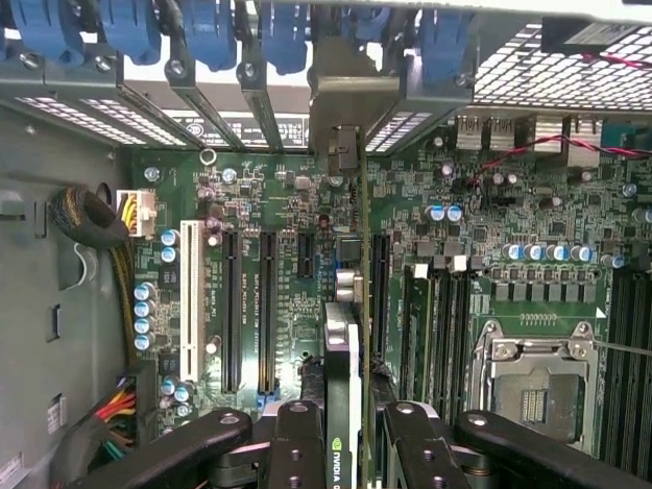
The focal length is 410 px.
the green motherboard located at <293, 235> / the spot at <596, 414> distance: 0.210 metres
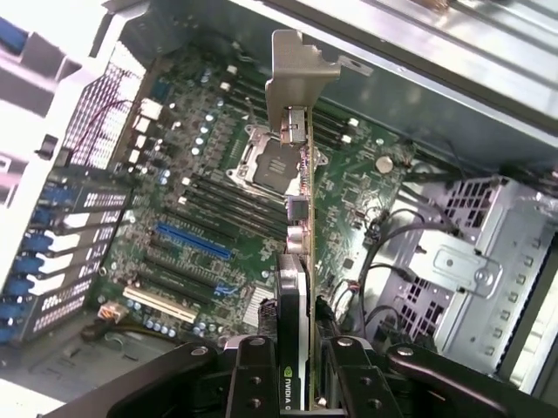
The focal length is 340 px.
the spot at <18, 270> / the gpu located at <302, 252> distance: 0.254 metres
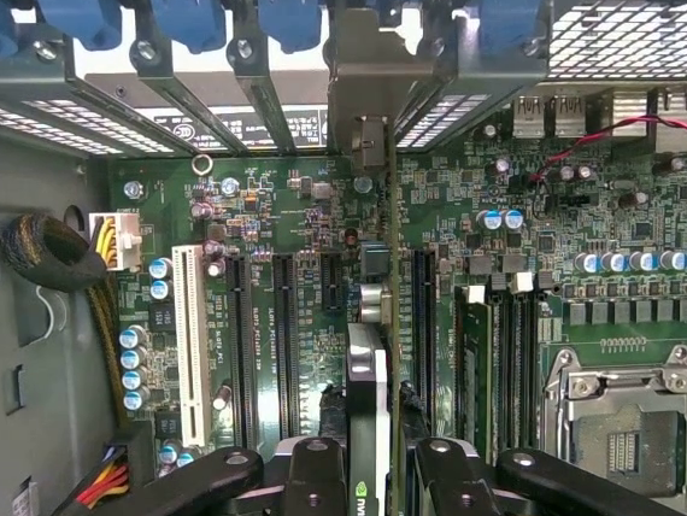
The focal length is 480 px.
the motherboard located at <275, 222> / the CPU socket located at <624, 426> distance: 0.189 metres
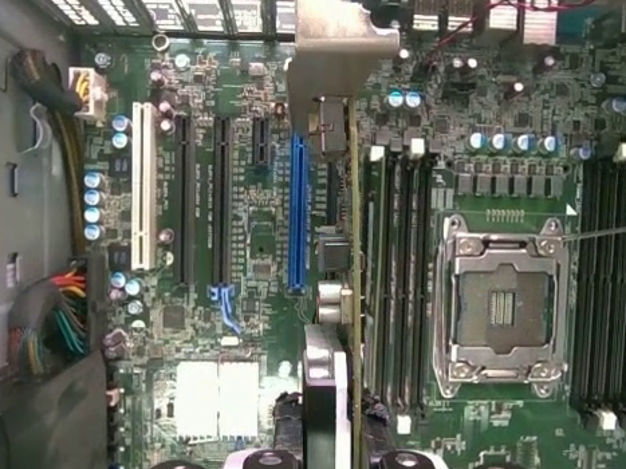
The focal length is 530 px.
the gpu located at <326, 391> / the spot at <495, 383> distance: 0.198 metres
